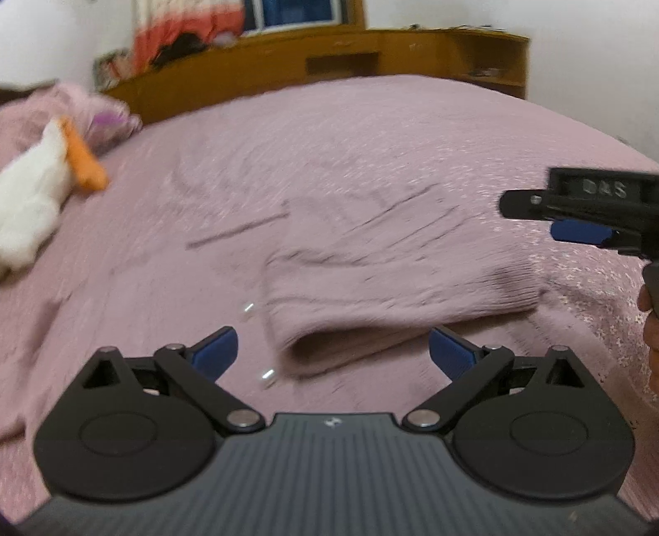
the small pink knitted garment located at x=382, y=284 camera distance: 23.6 cm
d(pixel x=257, y=302, the small pink knitted garment located at x=382, y=284): 10.2 cm
farther object (pixel x=273, y=69 | pixel x=451, y=393): pixel x=273, y=69
pixel x=257, y=302 depth: 25.0 cm
pixel x=385, y=392 or pixel x=297, y=74 farther away: pixel x=297, y=74
pixel x=338, y=370 depth (from camera): 19.4 cm
